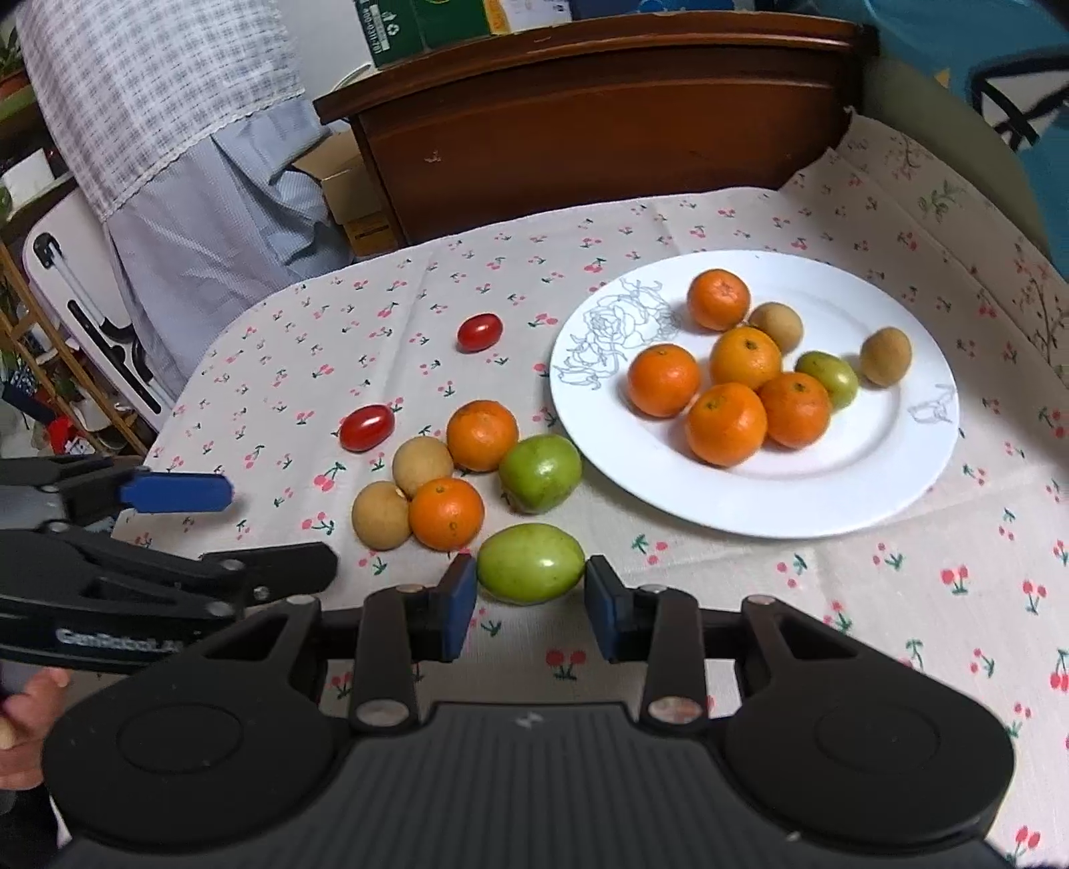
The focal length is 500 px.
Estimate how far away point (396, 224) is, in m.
0.465
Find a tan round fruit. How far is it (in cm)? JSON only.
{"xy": [380, 508], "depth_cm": 19.7}
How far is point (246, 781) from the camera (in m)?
0.039
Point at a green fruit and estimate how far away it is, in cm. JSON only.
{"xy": [532, 562], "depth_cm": 14.2}
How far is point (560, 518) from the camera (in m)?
0.198
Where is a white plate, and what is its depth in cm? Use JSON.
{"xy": [885, 448], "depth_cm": 17.1}
